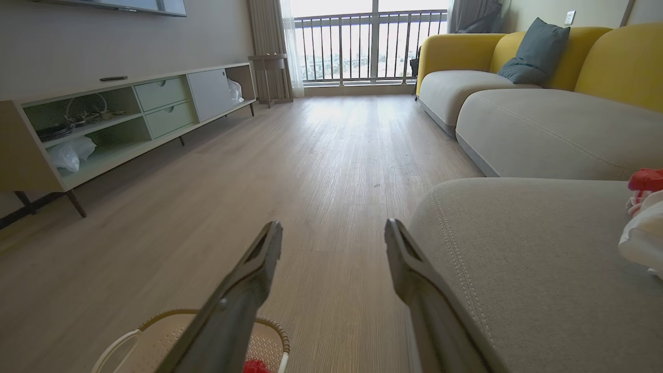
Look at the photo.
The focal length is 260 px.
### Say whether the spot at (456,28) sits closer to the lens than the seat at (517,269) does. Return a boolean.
false

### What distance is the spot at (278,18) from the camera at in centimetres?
311.2cm

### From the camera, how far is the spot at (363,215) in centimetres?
100.1cm

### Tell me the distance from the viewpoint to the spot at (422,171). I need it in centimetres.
129.9cm

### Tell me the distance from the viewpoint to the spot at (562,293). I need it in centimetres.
23.9cm

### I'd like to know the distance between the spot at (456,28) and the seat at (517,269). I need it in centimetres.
359.7cm

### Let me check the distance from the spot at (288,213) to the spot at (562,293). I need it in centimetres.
89.3cm

